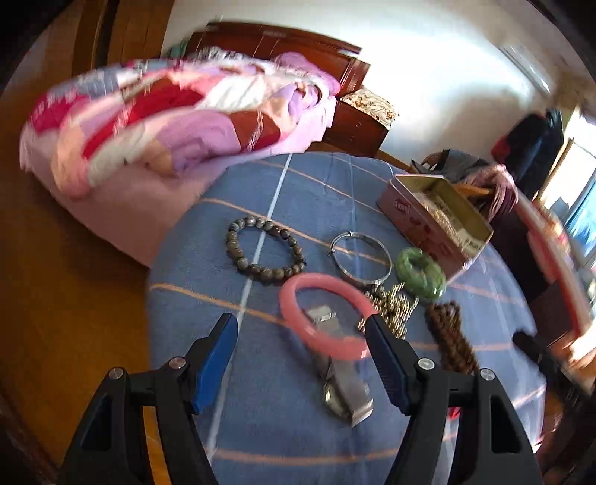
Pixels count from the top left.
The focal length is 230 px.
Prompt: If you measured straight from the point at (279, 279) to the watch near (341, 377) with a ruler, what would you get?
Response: 76 mm

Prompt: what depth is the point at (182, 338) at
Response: 109 mm

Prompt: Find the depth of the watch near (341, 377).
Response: 118 mm

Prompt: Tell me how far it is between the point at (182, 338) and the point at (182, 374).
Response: 51 mm

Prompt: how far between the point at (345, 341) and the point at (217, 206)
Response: 143 mm

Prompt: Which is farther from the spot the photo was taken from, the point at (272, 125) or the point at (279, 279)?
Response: the point at (272, 125)

